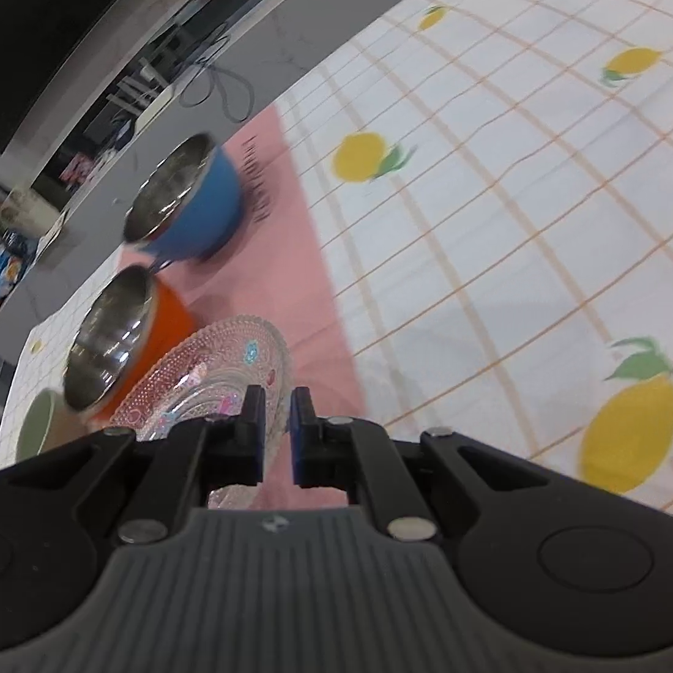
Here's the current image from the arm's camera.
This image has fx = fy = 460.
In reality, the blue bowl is 10.2 centimeters wide.
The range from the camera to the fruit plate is 19.6 centimeters.
